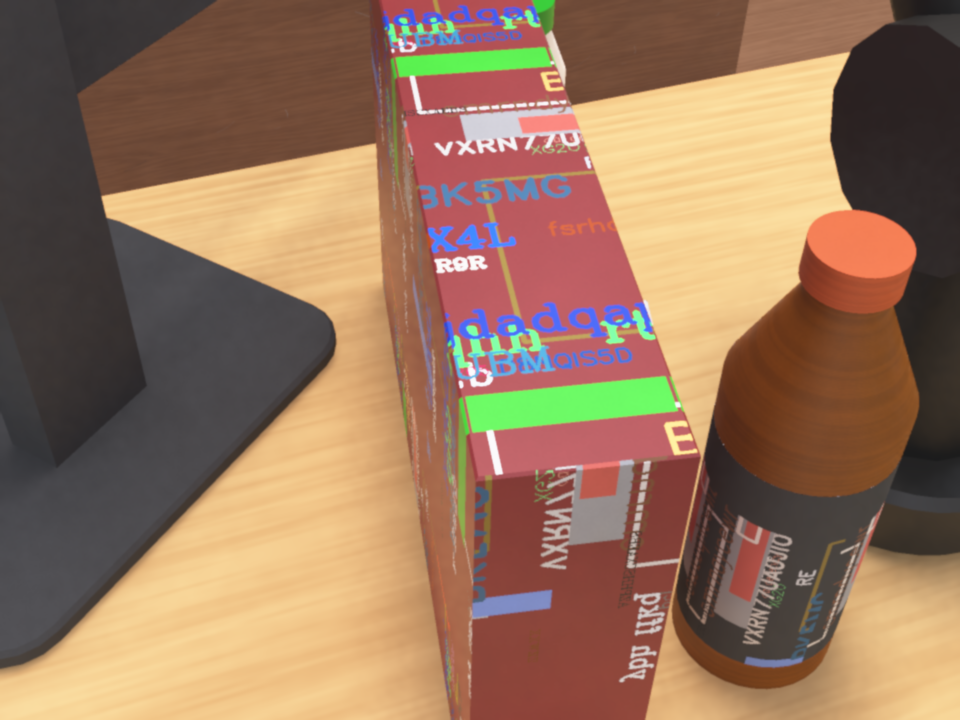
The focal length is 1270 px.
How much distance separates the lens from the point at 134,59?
3.169ft

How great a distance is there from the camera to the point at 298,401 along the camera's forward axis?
56.4 centimetres

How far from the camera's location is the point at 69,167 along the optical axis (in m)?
0.462

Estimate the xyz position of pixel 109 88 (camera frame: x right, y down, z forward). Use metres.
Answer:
(-0.284, -0.208, 0.975)

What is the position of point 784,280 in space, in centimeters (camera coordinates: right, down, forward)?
(15.0, -3.9, 62.8)

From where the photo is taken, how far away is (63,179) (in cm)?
46.1

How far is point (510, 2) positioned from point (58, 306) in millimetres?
205

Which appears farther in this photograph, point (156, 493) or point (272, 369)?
point (272, 369)

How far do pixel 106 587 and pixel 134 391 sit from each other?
0.318ft

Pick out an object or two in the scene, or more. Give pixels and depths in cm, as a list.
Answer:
- bottle [799, 459]: 37.8 cm

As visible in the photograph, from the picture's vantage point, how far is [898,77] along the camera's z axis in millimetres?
407

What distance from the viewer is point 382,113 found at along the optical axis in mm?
500

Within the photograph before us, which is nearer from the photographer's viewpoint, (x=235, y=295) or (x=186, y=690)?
(x=186, y=690)

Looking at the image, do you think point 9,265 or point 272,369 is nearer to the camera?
point 9,265

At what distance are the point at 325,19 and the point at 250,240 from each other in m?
0.412

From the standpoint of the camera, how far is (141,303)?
1.946 ft

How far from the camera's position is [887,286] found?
349 mm

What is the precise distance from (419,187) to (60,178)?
0.157m
